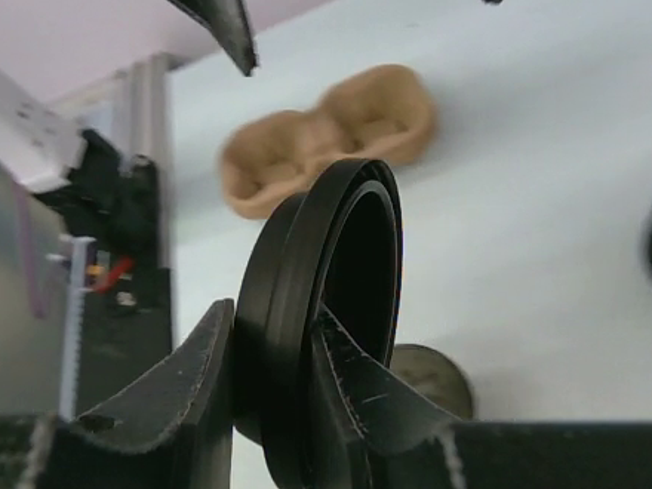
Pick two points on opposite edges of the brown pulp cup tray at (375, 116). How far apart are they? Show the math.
Actual size ≈ 21.2 cm
Edge pixels: (223, 179), (432, 100)
Size in the image = √((432 − 223)² + (179 − 100)²) = 223 px
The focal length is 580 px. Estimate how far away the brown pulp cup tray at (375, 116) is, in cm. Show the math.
Depth = focal length × actual size / size in the image = 580 × 21.2 / 223 = 55.1 cm
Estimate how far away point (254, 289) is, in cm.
12.7
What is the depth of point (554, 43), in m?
0.575
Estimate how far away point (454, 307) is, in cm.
48.4
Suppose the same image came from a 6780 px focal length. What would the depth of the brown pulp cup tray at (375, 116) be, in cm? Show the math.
Depth = focal length × actual size / size in the image = 6780 × 21.2 / 223 = 644.6 cm
